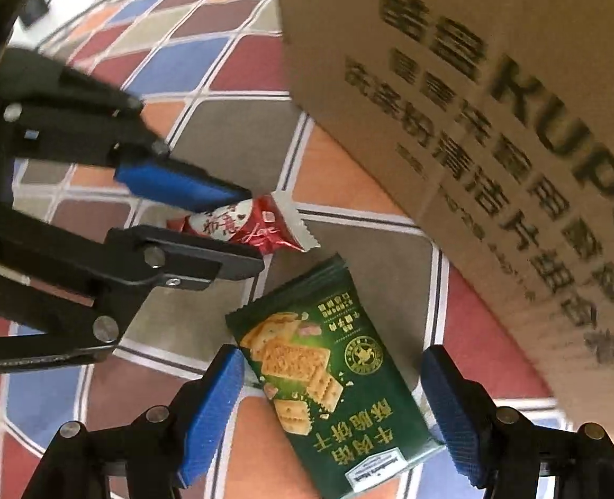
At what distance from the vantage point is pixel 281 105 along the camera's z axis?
0.188m

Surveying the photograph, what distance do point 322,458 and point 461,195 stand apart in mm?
110

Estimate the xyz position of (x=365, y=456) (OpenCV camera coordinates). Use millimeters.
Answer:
(21, 79, 105)

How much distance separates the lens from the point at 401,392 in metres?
0.114

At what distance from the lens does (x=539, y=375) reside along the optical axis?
11.5 centimetres

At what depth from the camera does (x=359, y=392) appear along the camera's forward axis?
11.5 cm

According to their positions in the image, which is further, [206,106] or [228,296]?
[206,106]

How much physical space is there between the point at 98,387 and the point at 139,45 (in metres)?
0.300

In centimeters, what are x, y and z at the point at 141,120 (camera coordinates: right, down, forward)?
(-7.4, -5.7, 12.3)

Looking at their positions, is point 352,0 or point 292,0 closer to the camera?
point 352,0

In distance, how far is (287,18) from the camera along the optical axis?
111 mm

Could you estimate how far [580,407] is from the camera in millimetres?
90

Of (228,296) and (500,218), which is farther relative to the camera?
(228,296)

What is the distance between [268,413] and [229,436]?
0.021 metres

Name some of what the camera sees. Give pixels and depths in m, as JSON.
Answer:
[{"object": "green cracker packet", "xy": [328, 373], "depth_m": 0.119}]

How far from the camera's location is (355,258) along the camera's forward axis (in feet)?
0.481

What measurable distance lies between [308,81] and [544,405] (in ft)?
0.627

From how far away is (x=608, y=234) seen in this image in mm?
50
